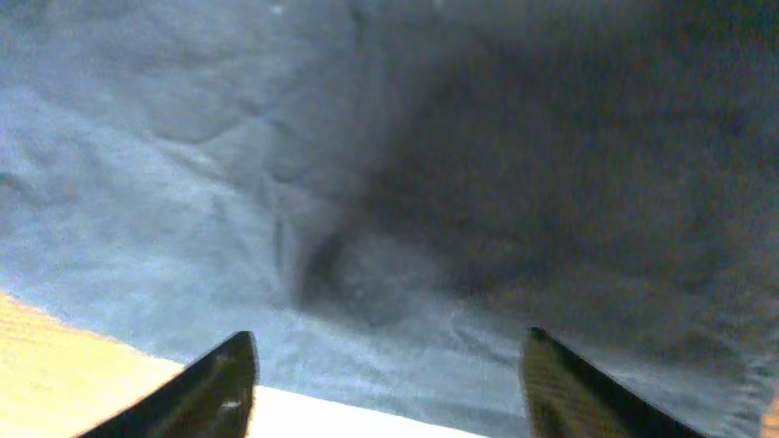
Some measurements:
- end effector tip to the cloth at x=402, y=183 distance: 58 mm.
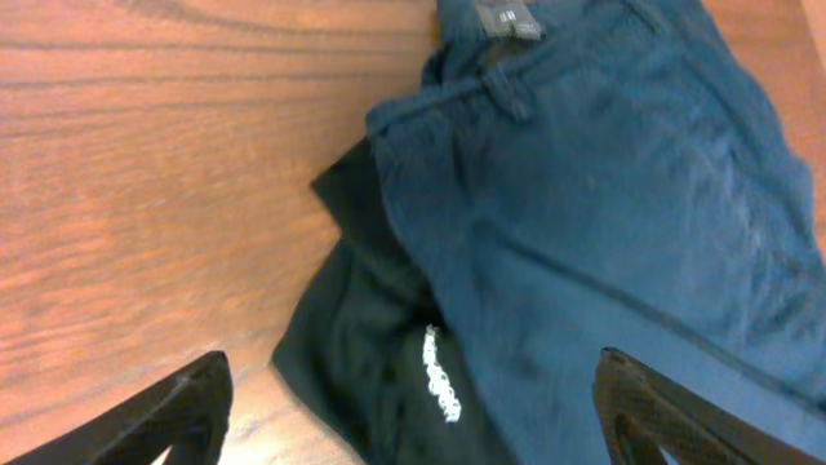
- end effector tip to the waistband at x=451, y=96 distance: 158 mm.
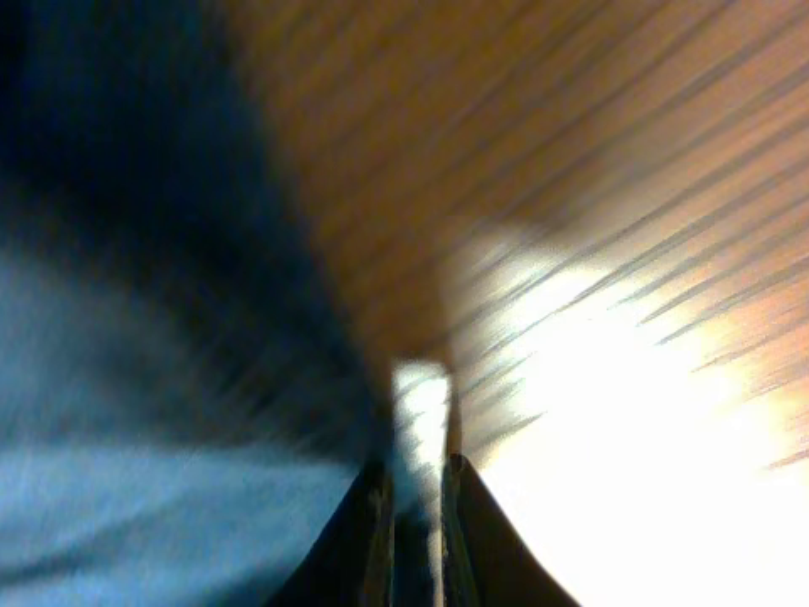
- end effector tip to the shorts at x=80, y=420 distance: 60 mm.
